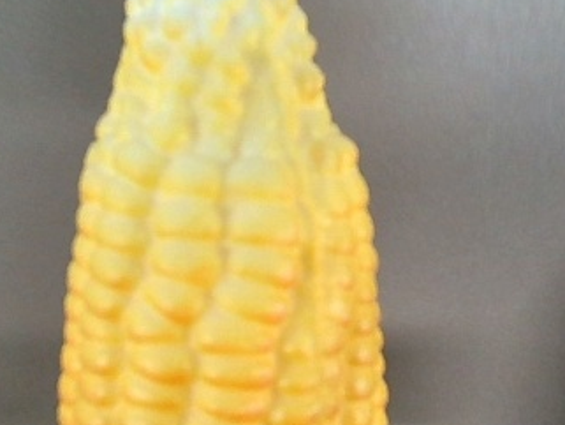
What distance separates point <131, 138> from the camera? around 3.5 inches
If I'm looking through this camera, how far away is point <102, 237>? around 3.4 inches
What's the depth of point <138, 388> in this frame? around 3.3 inches
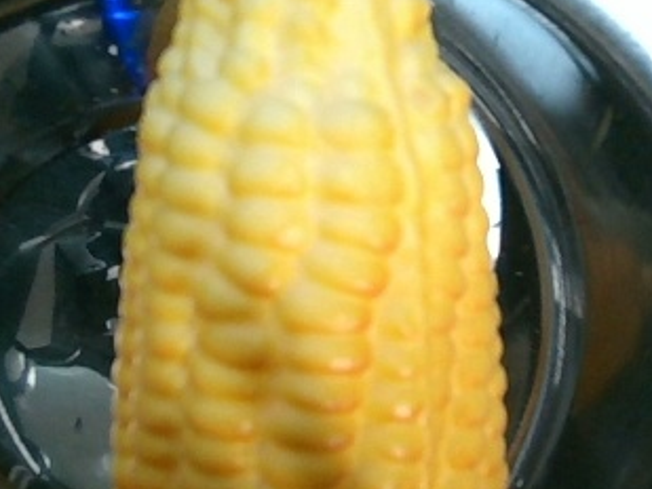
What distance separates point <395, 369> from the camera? around 3.4 inches
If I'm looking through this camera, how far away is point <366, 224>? around 3.4 inches
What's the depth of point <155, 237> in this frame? around 3.6 inches
